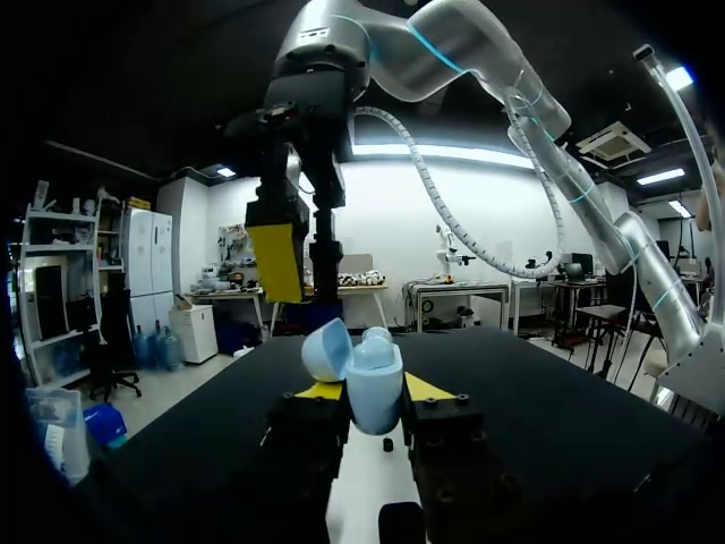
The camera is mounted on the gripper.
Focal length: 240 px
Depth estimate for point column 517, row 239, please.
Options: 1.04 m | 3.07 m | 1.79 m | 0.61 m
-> 3.07 m
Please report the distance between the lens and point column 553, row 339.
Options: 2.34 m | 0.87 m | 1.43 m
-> 2.34 m
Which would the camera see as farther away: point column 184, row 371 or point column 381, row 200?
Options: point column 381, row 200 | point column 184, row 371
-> point column 381, row 200
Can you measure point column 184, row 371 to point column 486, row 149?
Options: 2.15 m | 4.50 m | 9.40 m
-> 4.50 m
